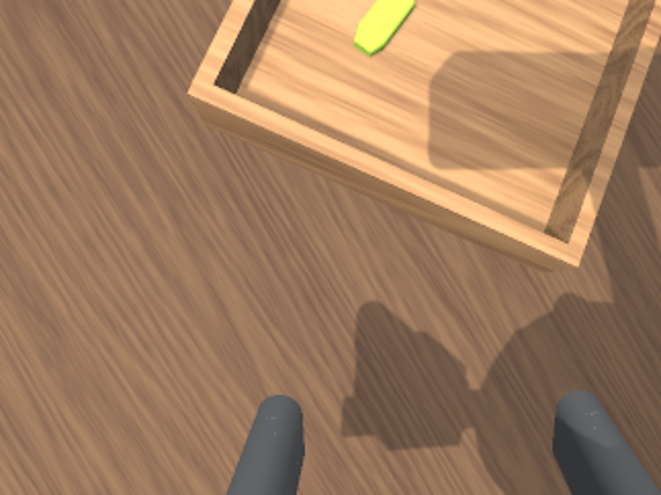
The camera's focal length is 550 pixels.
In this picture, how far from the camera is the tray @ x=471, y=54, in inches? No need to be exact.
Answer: around 9in
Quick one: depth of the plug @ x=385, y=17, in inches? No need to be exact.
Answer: around 9in
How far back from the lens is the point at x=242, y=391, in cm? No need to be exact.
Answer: around 21cm
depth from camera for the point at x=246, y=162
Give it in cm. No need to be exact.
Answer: around 22cm
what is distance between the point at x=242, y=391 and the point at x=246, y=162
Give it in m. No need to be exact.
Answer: around 0.09m
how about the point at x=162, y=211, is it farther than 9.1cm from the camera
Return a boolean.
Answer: true
